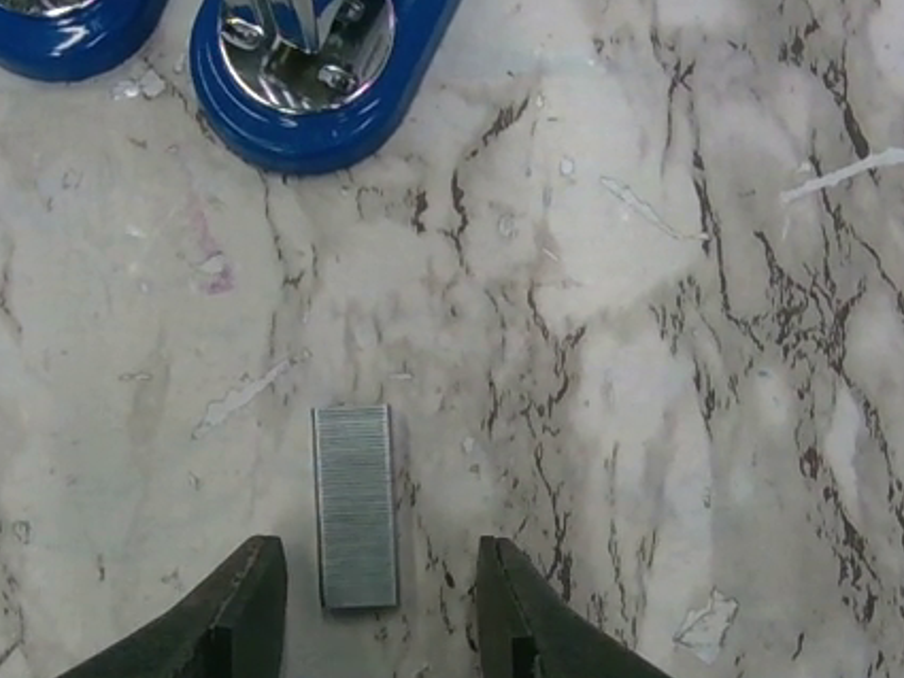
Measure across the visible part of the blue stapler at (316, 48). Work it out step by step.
Actual span ≈ 4.0 cm
Edge pixels: (190, 48), (434, 48)
Apparent span = 434 − 190 = 244 px
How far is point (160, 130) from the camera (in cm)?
15.6
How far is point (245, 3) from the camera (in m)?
0.129
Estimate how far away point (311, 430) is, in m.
0.154
